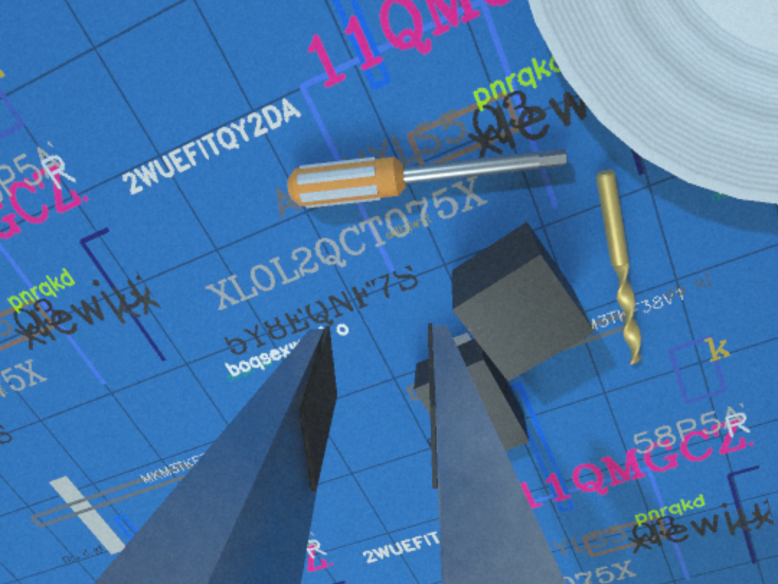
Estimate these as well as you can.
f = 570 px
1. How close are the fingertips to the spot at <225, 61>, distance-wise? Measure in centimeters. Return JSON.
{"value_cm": 14.5}
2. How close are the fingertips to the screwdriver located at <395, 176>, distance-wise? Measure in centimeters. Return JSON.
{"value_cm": 10.4}
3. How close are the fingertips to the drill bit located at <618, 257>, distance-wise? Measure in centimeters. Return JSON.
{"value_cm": 13.8}
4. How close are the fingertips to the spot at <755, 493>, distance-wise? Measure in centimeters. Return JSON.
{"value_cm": 24.7}
